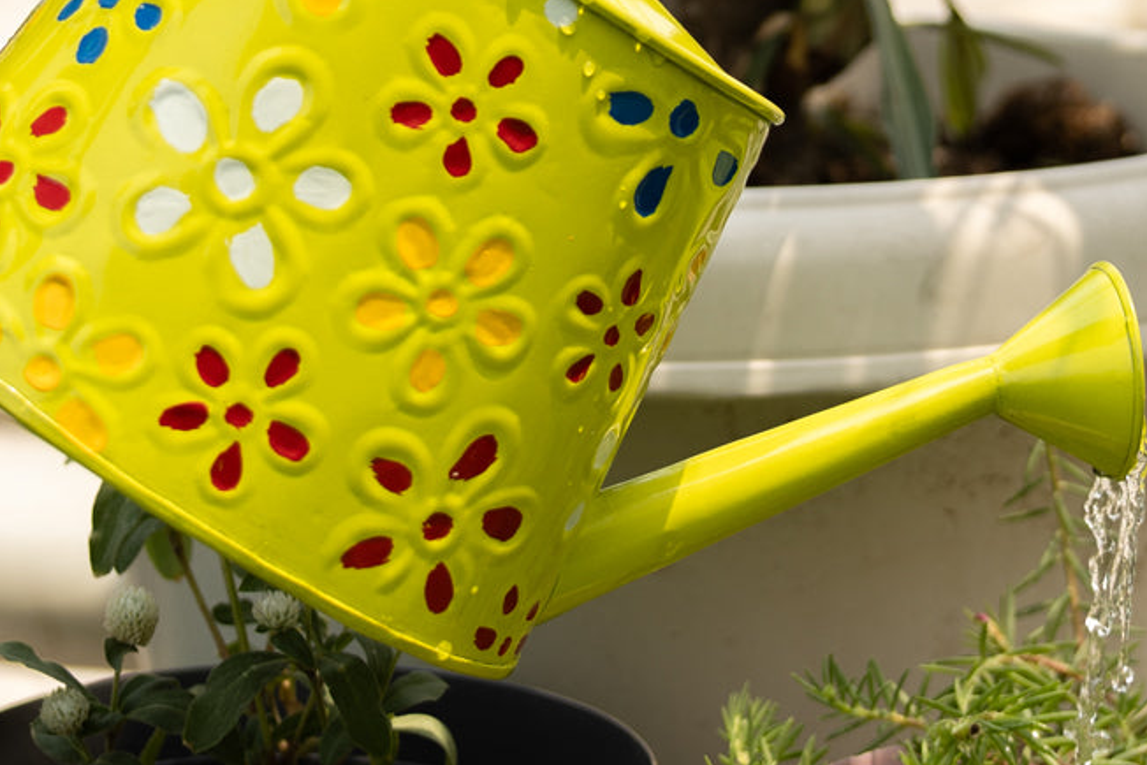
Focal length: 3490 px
1. Which one is deeper in the image, the yellow watering can or the light gray pot rim at (1030, 234)?
Looks like the light gray pot rim.
2. Report the point-to-point distance between the light gray pot rim at (1030, 234) and the yellow watering can at (372, 225).
~26.2 cm
3. What depth does the camera see the watering can spout at?
It's roughly 85.2 cm from the lens.
4. The spot at pixel (236, 125) is how far from the camera?
Roughly 77.5 cm.
5. Work out how far the watering can spout at (869, 431) is from the spot at pixel (562, 148).
About 12.2 cm, straight-line.
6. How far is the spot at pixel (562, 148) from where the picture was taken?
About 78.5 cm from the camera.
